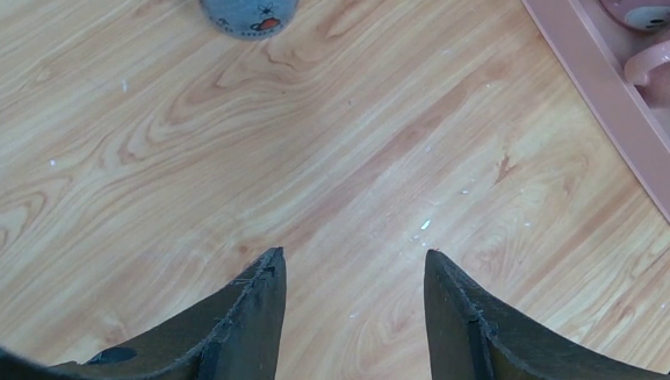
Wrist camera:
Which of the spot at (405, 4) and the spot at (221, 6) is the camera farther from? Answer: spot at (405, 4)
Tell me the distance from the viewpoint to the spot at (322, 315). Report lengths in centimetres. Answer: 33.1
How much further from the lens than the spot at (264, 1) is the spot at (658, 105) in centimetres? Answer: 5.3
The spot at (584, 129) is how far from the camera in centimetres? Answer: 38.0
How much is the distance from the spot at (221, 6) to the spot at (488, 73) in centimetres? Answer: 19.6
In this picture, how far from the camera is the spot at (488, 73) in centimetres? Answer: 37.3
